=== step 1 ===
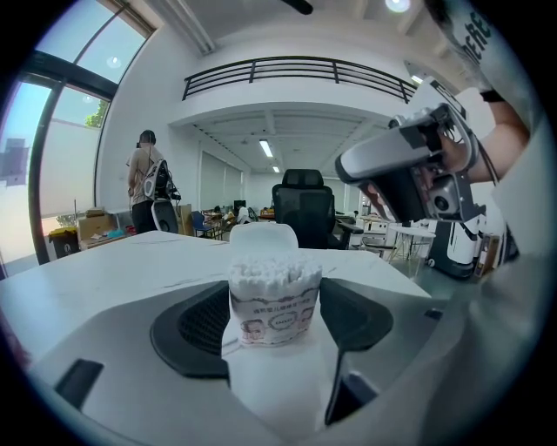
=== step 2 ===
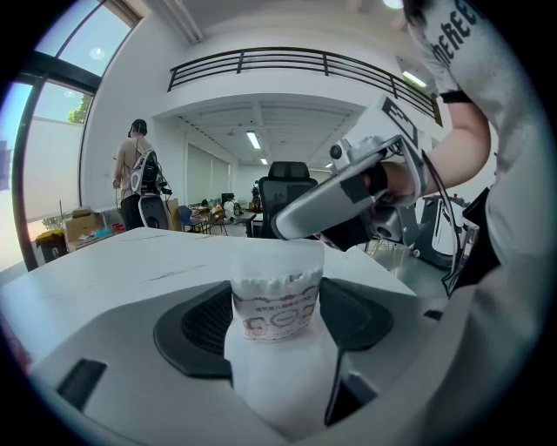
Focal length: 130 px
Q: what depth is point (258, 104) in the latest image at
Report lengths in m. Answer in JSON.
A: {"estimate_m": 1.78}
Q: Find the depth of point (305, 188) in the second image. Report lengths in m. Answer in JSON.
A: {"estimate_m": 1.06}
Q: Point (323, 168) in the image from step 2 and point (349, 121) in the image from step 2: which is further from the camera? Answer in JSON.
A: {"estimate": "point (323, 168) in the image from step 2"}
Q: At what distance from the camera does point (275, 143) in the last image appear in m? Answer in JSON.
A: {"estimate_m": 3.85}
